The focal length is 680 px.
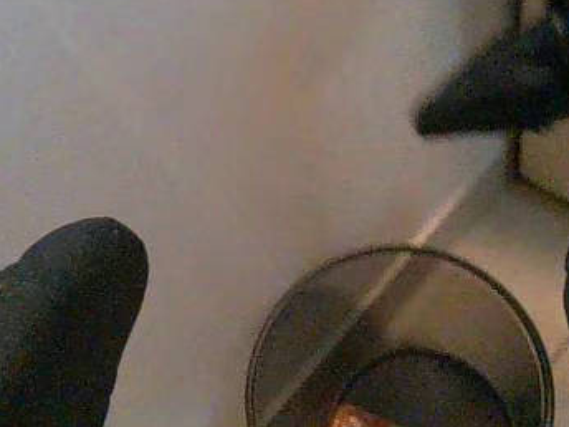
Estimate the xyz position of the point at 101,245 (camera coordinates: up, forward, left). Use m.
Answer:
(-0.004, 0.091, 0.025)

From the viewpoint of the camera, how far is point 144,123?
41.3 centimetres

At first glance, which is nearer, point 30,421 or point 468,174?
point 30,421

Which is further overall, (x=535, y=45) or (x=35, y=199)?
(x=35, y=199)

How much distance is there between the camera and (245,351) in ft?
2.140

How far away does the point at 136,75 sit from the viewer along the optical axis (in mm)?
389

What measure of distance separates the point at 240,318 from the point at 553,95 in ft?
1.568

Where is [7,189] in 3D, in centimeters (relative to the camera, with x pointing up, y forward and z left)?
(1.3, 36.6, 15.0)

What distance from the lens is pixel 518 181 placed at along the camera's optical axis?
2.829ft

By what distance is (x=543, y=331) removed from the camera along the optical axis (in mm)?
785

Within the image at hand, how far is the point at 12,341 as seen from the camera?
0.067 m

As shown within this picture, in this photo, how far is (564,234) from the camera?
81.8cm

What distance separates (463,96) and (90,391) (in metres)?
0.124

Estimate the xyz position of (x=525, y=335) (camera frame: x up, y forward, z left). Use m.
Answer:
(-0.109, 0.599, -0.215)

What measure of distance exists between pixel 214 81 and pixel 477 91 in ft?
0.952

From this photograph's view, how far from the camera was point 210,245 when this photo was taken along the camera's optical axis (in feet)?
1.723

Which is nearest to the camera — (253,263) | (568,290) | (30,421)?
(30,421)

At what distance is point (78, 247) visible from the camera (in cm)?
8.8

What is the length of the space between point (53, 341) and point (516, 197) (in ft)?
2.772

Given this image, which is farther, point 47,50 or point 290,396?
point 290,396

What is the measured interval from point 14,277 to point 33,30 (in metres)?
0.285

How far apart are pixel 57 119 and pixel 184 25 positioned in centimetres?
9.3

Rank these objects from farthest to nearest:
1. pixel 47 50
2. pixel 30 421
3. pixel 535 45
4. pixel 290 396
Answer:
pixel 290 396 → pixel 47 50 → pixel 535 45 → pixel 30 421
